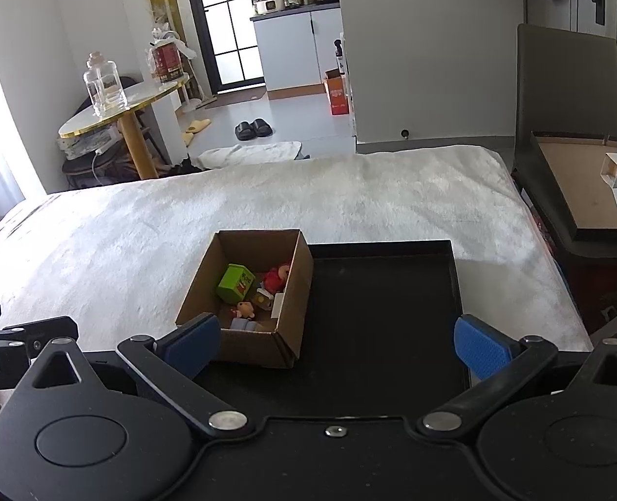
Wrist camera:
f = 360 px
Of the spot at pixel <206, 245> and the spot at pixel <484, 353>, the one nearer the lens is the spot at pixel <484, 353>.
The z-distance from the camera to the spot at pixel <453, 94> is 1646 mm.
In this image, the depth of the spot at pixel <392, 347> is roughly 503 mm.
